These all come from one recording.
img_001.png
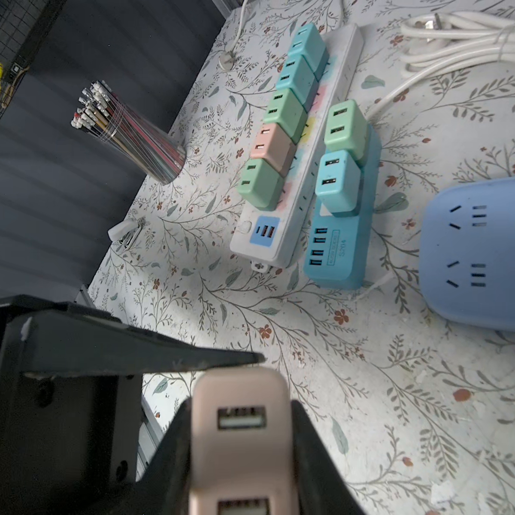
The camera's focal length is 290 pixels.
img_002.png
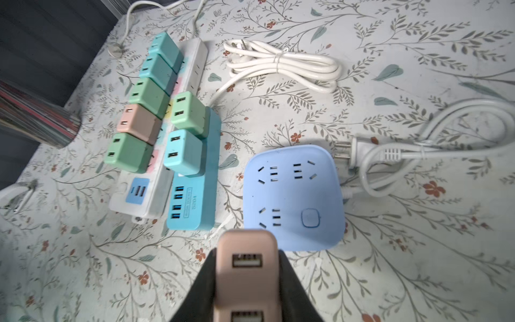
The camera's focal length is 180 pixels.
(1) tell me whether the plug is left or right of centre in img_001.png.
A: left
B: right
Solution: B: right
